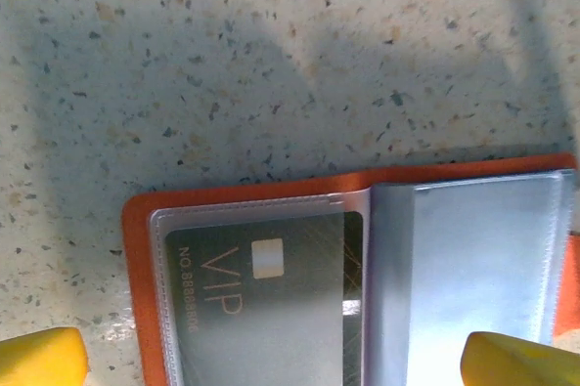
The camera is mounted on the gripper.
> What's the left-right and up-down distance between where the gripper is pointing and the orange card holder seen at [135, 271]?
Left by 39 millimeters, up by 9 millimeters.
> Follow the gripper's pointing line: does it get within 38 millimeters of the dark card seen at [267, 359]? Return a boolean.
True
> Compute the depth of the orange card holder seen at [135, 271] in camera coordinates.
Approximately 108 millimeters.
